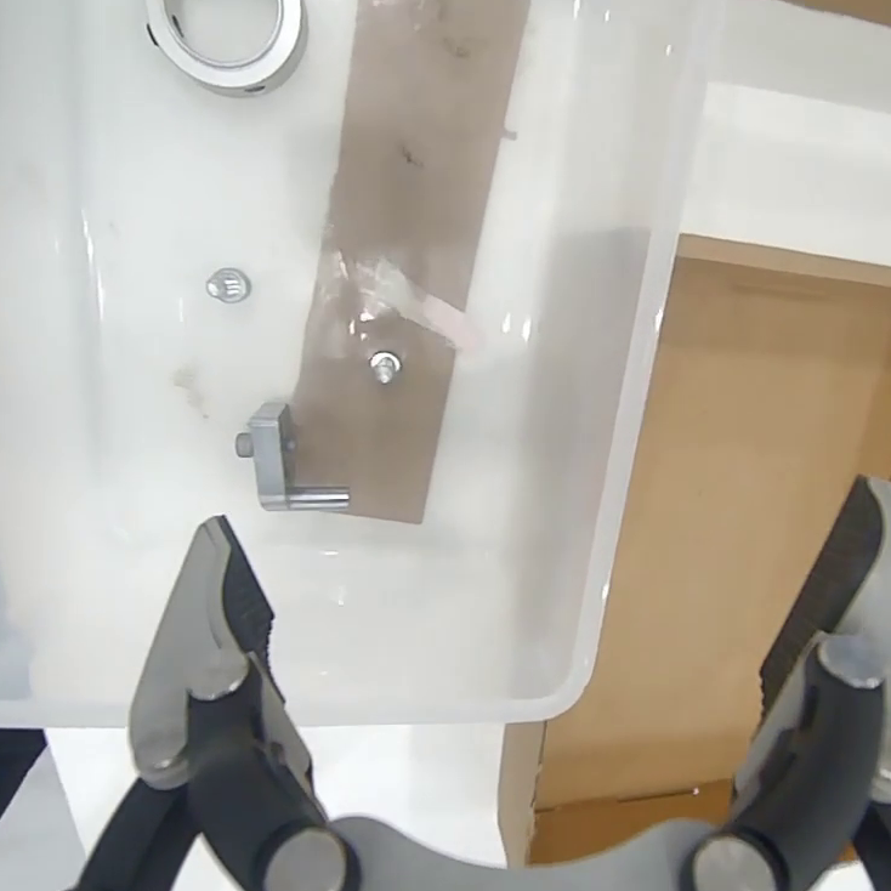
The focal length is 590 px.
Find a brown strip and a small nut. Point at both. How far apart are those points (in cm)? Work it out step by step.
Brown strip: at (420, 175), depth ≈ 21.8 cm
Small nut: at (228, 287), depth ≈ 21.6 cm
Gap across the image ≈ 8.4 cm
Depth gap = 21.8 − 21.6 = 0.2 cm
Distance = √(gap across the image² + depth gap²) = √(8.4² + 0.2²) = 8.4 cm
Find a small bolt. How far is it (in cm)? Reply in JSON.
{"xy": [385, 362], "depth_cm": 24.0}
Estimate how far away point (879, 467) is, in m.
0.32
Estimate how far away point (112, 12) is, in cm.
17.7
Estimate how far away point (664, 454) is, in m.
0.28
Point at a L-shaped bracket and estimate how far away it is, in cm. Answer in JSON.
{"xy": [279, 463], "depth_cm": 23.6}
